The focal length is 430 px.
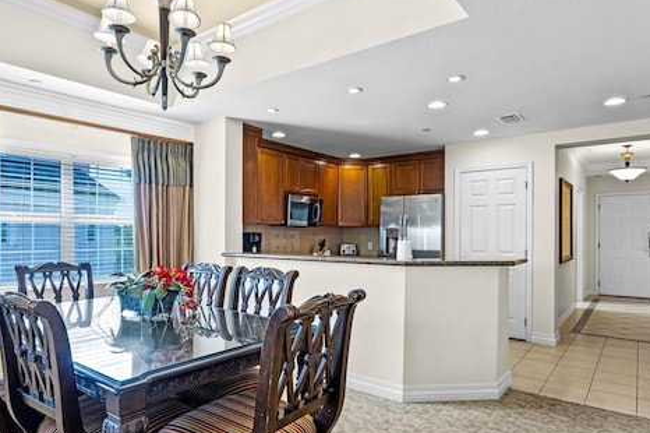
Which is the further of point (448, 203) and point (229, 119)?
point (448, 203)

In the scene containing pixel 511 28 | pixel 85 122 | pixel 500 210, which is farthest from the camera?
pixel 500 210

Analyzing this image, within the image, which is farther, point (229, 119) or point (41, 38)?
point (229, 119)

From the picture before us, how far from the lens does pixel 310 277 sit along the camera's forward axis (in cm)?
377

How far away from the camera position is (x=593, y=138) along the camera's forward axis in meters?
4.71

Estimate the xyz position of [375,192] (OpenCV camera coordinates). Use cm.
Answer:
(73, -35, 639)

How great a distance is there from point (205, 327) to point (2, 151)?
256 cm

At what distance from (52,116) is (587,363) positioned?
5357 millimetres

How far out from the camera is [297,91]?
139 inches

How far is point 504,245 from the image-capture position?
17.2 feet

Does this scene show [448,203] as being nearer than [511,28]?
No

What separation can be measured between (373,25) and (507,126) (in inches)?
103

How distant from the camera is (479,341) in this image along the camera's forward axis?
3293 millimetres

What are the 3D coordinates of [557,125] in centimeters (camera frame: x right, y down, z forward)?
(240, -94, 466)

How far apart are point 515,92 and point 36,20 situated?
3.66 m

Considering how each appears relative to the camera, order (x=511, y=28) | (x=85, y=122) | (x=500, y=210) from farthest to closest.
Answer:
(x=500, y=210) → (x=85, y=122) → (x=511, y=28)

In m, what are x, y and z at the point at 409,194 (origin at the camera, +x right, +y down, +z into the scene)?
(1.16, -0.29, 6.09)

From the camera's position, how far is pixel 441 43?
107 inches

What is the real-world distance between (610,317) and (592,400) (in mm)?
3953

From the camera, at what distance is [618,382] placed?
3.70 meters

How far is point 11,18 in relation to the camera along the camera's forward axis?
113 inches

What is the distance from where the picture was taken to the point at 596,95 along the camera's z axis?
370 centimetres

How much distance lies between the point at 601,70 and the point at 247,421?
3255mm
